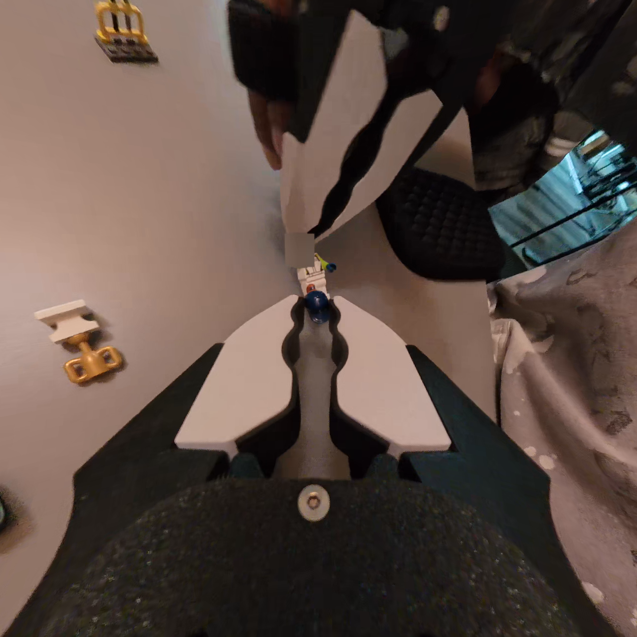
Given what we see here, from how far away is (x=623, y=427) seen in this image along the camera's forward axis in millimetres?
182

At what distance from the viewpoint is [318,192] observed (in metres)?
0.129

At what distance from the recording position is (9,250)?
12.2 centimetres

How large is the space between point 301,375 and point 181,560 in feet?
0.421

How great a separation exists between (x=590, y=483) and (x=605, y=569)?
0.048 meters

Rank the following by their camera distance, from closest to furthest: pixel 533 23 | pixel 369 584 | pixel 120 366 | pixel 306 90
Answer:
pixel 369 584 → pixel 306 90 → pixel 120 366 → pixel 533 23

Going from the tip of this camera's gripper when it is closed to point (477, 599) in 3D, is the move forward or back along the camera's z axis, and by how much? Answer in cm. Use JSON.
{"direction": "back", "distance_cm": 10.5}

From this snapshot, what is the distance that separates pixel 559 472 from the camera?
20.3 centimetres

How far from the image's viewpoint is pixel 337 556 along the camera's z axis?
4.3cm

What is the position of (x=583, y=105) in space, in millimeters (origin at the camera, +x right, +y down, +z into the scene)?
(252, -203, 255)

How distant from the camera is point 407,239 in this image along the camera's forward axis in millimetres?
244

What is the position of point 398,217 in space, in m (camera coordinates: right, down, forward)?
(0.074, -0.093, 0.247)

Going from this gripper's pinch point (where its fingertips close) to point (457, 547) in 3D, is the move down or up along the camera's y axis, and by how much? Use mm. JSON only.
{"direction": "down", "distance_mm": 47}

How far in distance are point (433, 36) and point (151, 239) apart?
0.160 m

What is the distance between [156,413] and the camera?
0.069 metres

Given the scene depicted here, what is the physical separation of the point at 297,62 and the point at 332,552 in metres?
0.133

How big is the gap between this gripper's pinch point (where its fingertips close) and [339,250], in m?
0.092

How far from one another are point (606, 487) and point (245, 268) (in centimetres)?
28.0

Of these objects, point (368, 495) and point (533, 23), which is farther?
point (533, 23)

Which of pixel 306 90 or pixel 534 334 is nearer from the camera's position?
pixel 306 90

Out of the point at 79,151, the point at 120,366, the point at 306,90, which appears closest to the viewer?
the point at 306,90

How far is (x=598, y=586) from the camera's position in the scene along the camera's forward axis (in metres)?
0.170

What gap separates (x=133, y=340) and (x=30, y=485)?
0.064m

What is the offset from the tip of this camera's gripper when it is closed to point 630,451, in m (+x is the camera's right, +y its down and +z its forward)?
(0.208, 0.097, 0.033)

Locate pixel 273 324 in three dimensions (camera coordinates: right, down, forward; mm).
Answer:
(-17, 2, 104)

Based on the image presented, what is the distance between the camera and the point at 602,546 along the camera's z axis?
0.175 m

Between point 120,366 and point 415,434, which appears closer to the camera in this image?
point 415,434
